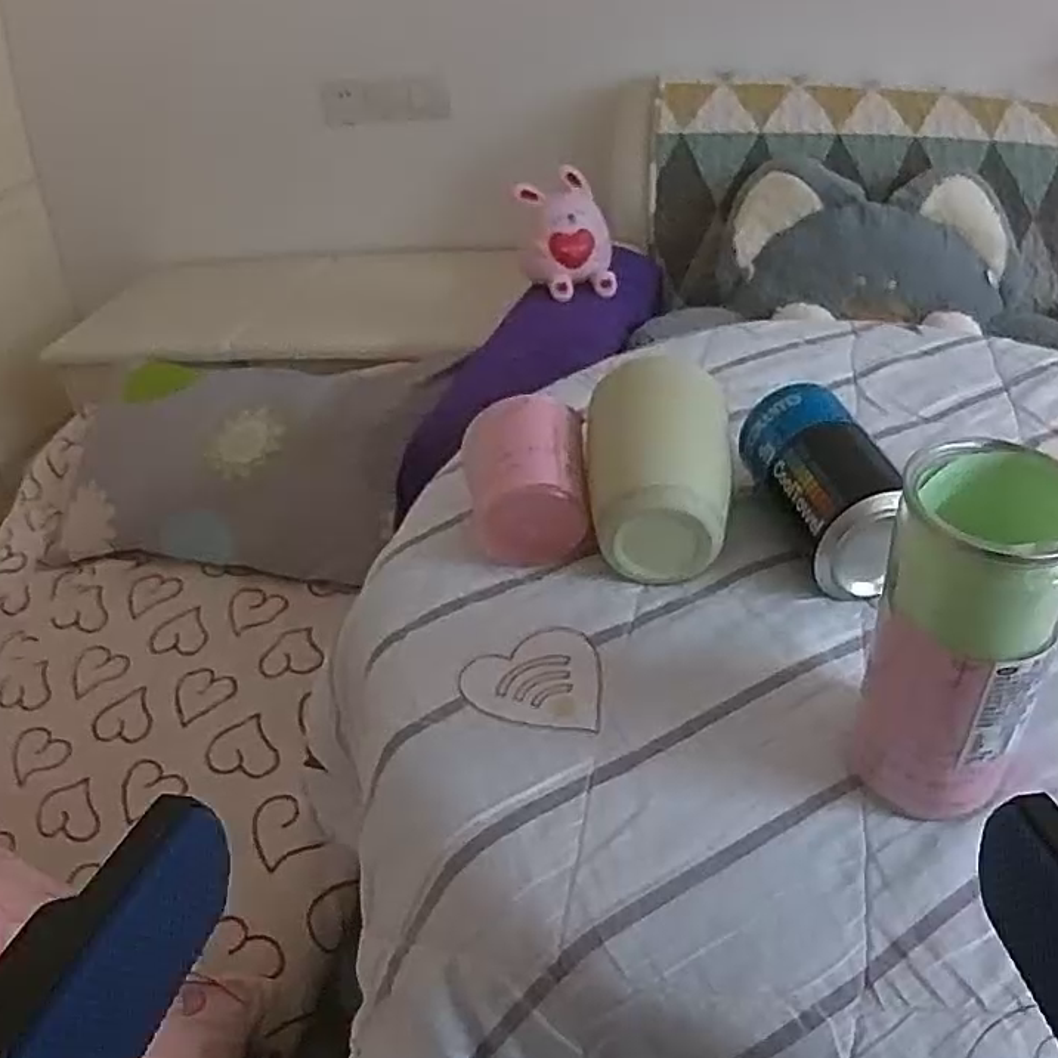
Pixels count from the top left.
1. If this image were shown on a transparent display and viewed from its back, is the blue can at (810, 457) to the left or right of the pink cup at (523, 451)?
left
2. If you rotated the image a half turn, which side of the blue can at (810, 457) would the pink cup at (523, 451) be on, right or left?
right
